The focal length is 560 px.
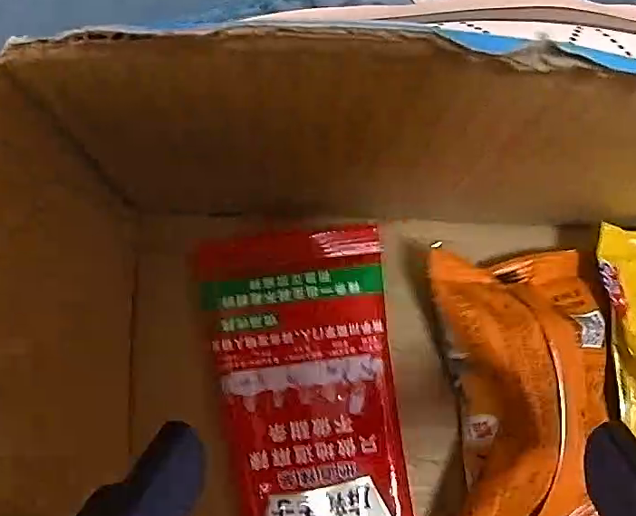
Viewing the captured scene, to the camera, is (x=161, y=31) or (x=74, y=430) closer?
(x=161, y=31)

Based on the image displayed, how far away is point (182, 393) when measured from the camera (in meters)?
0.176

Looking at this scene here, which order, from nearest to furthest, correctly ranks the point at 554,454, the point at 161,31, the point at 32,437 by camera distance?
1. the point at 161,31
2. the point at 32,437
3. the point at 554,454

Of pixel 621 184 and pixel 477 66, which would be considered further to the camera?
pixel 621 184

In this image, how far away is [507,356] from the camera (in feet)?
0.517

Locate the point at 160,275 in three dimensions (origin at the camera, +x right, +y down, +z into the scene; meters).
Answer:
(-0.053, 0.006, 0.181)

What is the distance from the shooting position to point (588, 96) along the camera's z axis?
0.320 ft

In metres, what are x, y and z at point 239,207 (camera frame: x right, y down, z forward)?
(-0.025, -0.016, 0.175)

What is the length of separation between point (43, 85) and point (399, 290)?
0.125 m

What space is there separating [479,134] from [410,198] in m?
0.046

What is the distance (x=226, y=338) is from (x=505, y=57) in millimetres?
117

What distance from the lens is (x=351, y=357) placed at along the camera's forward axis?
0.171m

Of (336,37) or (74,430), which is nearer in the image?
(336,37)

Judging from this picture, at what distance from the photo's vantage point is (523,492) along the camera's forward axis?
0.499 feet

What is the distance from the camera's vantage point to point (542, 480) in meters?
0.152

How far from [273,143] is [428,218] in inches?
2.85

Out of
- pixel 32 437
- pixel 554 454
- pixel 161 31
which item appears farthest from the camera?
pixel 554 454

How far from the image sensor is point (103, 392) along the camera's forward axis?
0.503ft

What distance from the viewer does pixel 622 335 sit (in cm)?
16.5

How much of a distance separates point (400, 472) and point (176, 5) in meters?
0.619

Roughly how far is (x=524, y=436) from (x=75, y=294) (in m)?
0.134

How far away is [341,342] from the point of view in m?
0.171

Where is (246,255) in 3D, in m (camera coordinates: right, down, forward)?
(-0.023, -0.001, 0.175)
